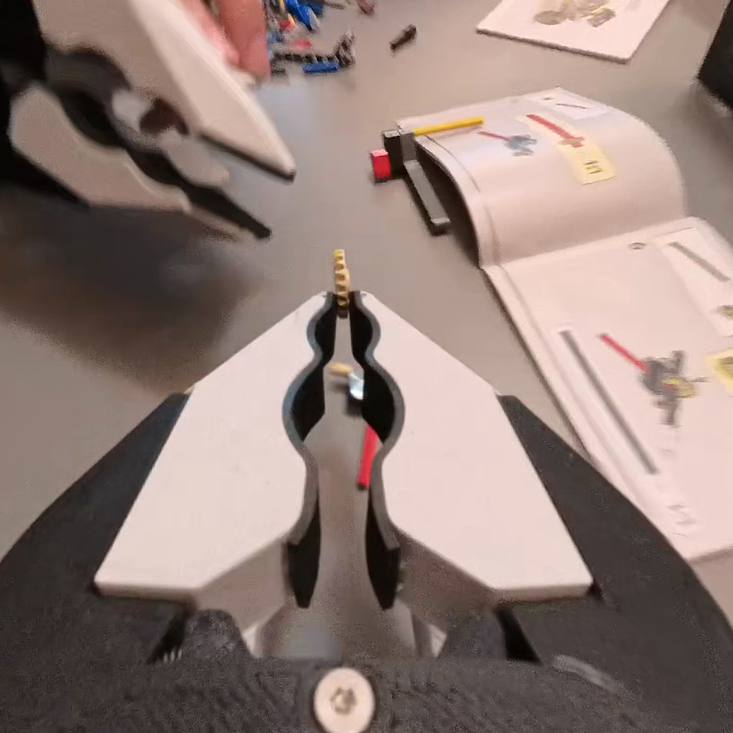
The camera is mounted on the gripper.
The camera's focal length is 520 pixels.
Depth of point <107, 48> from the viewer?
14.1 cm
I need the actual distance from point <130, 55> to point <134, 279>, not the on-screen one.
12.4 cm
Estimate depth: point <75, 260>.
25.3 cm
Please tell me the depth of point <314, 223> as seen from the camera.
26.1 cm
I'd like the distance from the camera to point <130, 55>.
13.9 cm
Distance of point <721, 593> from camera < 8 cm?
no
